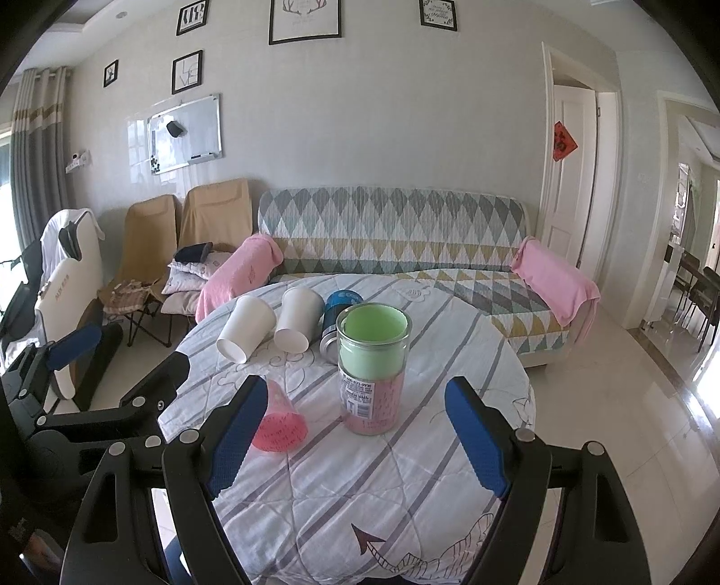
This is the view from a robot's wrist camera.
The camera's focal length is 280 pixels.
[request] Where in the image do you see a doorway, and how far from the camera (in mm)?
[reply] (x=572, y=179), 1767 millimetres
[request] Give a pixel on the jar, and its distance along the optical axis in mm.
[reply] (x=373, y=360), 225 millimetres
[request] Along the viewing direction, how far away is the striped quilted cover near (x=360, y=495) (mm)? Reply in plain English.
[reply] It's 216 millimetres away.
